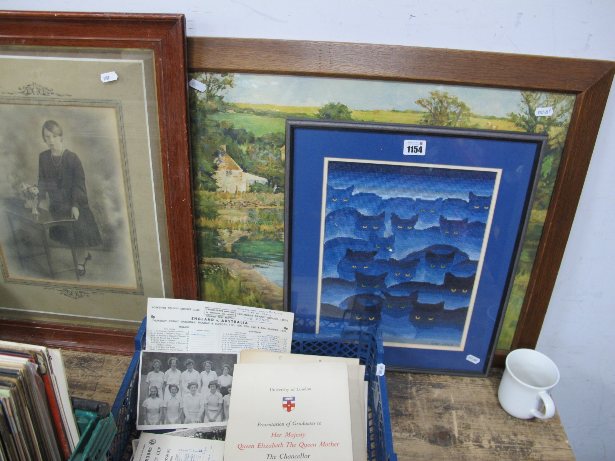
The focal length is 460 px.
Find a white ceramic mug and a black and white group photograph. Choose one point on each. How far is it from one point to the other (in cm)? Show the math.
White ceramic mug: pixel (528, 385), depth ≈ 64.8 cm
Black and white group photograph: pixel (184, 389), depth ≈ 64.0 cm
Gap across the image ≈ 48.4 cm
Depth gap = 64.8 − 64.0 = 0.8 cm
Total distance = √(gap across the image² + depth gap²) = √(48.4² + 0.8²) = 48.4 cm
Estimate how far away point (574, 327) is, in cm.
71.8
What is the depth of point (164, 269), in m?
0.694
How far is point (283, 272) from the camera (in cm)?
68.8
